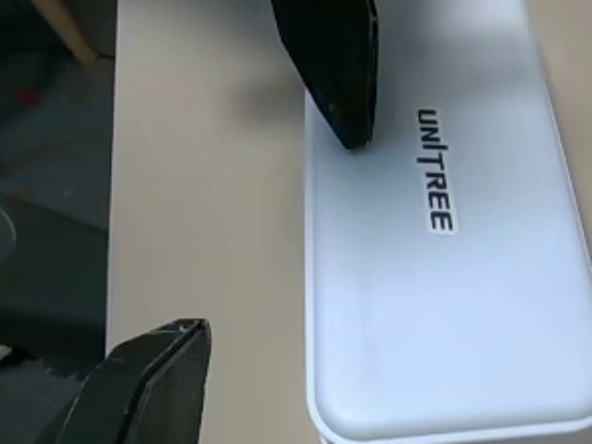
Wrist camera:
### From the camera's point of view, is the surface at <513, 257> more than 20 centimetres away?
yep

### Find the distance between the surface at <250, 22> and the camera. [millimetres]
about 348 millimetres

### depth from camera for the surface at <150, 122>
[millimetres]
about 321 millimetres

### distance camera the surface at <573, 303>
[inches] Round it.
about 9 inches

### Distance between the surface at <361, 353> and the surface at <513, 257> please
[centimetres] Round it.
about 6 centimetres

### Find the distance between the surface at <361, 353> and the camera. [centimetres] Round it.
about 23 centimetres

